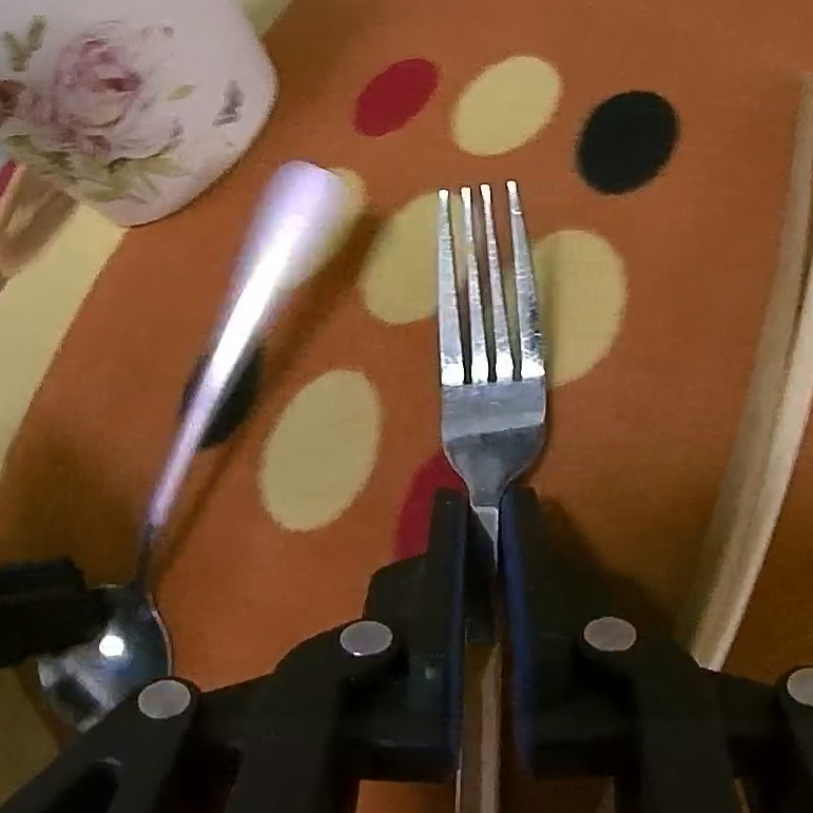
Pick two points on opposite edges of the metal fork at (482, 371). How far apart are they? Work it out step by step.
True size: about 2.3 cm
Edge pixels: (440, 373), (544, 370)
Size in pixels = sqrt((544 - 440)^2 + (373 - 370)^2) = 104 px
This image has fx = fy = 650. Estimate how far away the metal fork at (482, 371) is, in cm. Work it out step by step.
Distance = focal length * true size / size in pixels = 650 * 2.3 / 104 = 14.4 cm
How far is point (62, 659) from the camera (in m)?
0.137
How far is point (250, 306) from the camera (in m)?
0.172
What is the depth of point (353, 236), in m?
0.179
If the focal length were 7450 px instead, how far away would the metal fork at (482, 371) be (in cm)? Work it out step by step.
Distance = focal length * true size / size in pixels = 7450 * 2.3 / 104 = 164.8 cm
